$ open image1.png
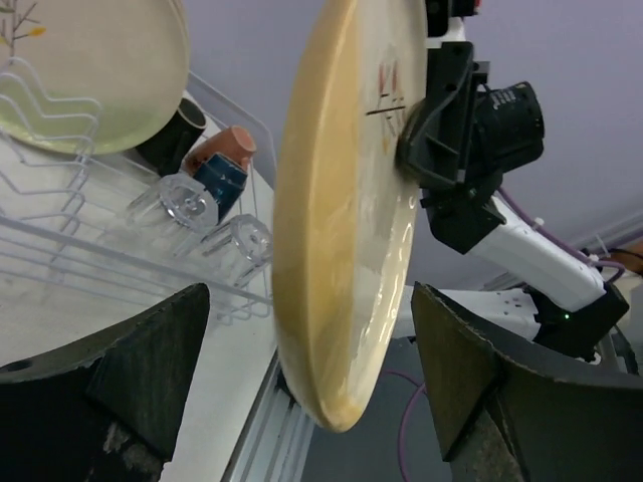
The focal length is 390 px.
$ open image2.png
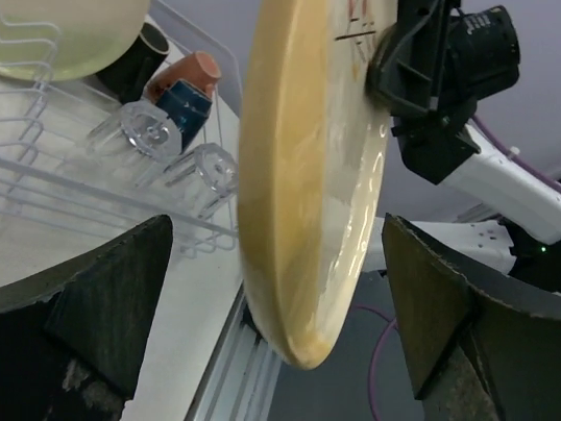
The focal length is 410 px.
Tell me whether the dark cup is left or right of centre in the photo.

left

